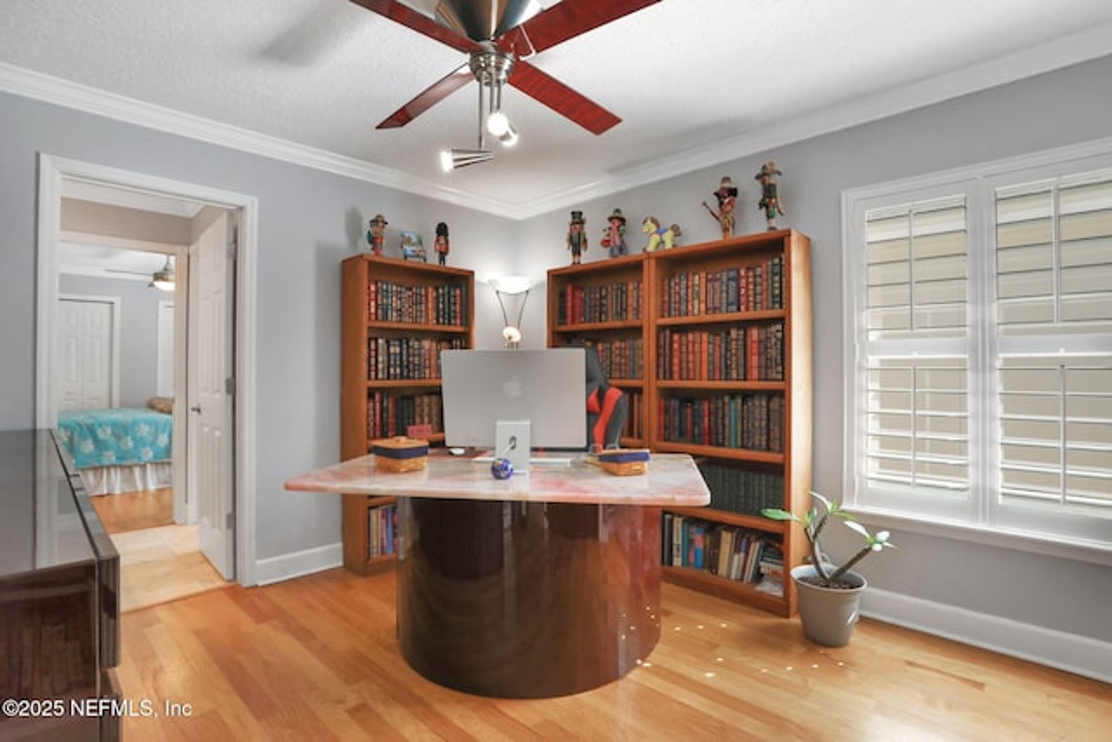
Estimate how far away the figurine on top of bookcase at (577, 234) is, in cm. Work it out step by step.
Edges: (573, 210), (579, 264)
Actual span ≈ 38.0 cm
Apparent span = sqrt((579 - 573)^2 + (264 - 210)^2) = 54 px
Focal length ≈ 560 px
Depth = focal length * actual span / apparent span = 560 * 38.0 / 54 = 394.1 cm
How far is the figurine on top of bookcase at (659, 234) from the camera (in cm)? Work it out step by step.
Edges: (642, 232), (681, 232)
Actual span ≈ 24.9 cm
Apparent span = 681 - 642 = 39 px
Depth = focal length * actual span / apparent span = 560 * 24.9 / 39 = 357.5 cm
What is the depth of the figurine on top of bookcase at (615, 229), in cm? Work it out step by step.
Edges: (614, 209), (614, 257)
Actual span ≈ 33.1 cm
Apparent span = 257 - 209 = 48 px
Depth = focal length * actual span / apparent span = 560 * 33.1 / 48 = 386.2 cm
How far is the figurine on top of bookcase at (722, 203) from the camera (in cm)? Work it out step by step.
Edges: (723, 176), (723, 238)
Actual span ≈ 35.4 cm
Apparent span = 238 - 176 = 62 px
Depth = focal length * actual span / apparent span = 560 * 35.4 / 62 = 319.7 cm
